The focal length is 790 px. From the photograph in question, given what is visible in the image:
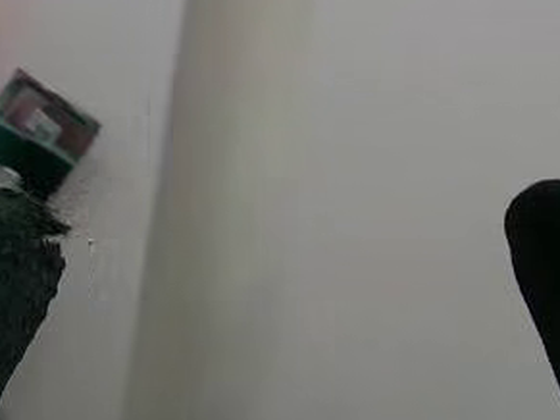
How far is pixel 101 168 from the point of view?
1.055m

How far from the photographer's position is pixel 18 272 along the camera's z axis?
85 millimetres

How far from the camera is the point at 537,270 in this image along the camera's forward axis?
101 mm

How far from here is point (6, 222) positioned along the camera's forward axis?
8.5 centimetres

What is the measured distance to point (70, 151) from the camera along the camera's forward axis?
3.532 feet
